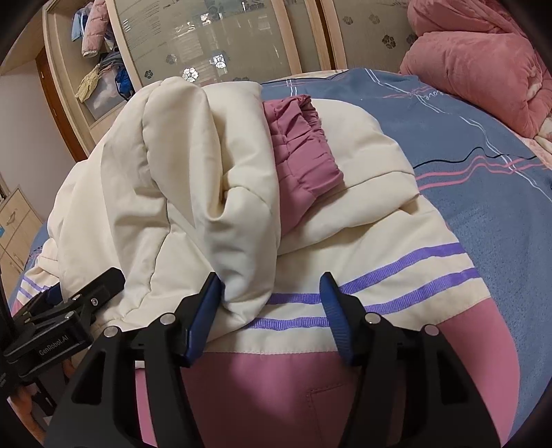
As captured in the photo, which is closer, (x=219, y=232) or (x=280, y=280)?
(x=219, y=232)

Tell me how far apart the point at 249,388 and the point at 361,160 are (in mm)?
140

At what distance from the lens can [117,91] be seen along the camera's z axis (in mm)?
755

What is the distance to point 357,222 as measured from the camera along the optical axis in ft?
0.360

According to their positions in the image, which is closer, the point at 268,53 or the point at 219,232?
the point at 219,232

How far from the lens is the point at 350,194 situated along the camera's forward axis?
0.112m

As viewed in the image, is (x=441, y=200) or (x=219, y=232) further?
(x=441, y=200)

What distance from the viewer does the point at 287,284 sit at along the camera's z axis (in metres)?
0.117

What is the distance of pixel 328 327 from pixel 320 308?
0.012m

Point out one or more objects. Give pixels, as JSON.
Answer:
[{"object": "cream sleeve", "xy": [193, 193]}, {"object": "bed", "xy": [483, 145]}]

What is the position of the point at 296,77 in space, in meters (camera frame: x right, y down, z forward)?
(0.093, -0.580, 0.683)

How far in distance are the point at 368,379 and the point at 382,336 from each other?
20 mm

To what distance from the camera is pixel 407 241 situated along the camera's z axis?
96mm

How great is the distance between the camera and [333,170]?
11.2cm

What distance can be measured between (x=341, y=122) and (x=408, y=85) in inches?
19.44

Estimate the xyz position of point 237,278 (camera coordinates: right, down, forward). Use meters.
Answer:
(-0.017, 0.025, 0.097)

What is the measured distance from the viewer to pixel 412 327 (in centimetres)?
7.3

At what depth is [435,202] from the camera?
5.09 inches
